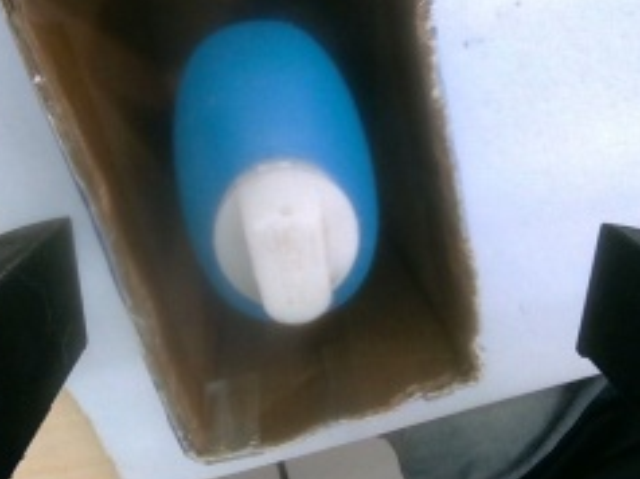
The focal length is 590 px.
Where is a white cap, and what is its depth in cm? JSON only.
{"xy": [286, 238], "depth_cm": 12.6}
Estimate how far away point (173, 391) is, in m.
0.175
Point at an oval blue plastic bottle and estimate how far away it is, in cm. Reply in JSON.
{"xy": [272, 154], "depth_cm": 13.4}
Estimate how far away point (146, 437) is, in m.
0.372
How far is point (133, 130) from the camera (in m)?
0.210
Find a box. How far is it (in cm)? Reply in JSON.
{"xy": [396, 348], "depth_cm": 19.6}
